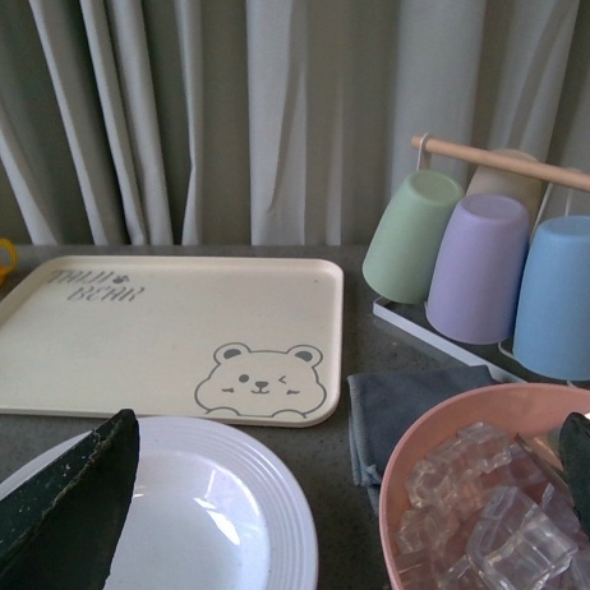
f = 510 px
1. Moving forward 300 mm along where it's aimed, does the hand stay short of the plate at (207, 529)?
no
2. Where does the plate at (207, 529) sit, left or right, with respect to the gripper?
left
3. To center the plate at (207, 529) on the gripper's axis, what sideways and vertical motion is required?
74 mm left, then 218 mm down
